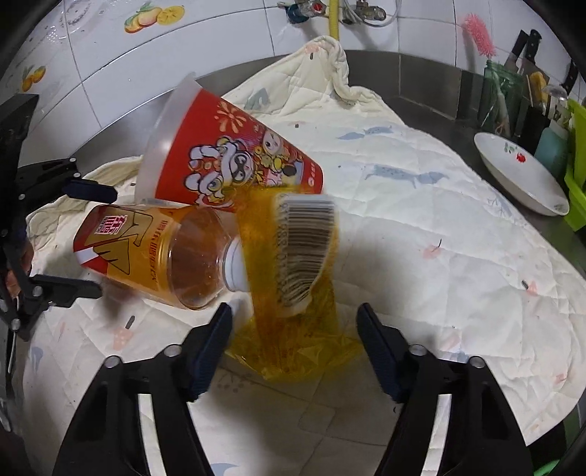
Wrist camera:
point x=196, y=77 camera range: 26.2cm.
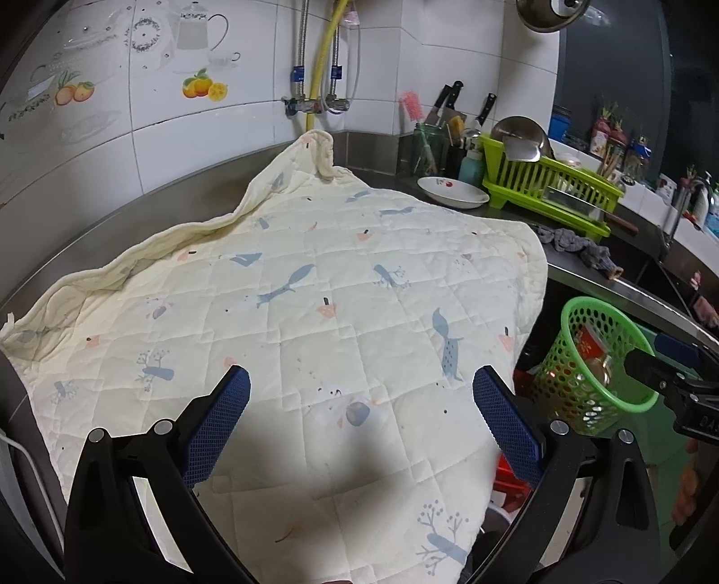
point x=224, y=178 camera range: 43.7cm.
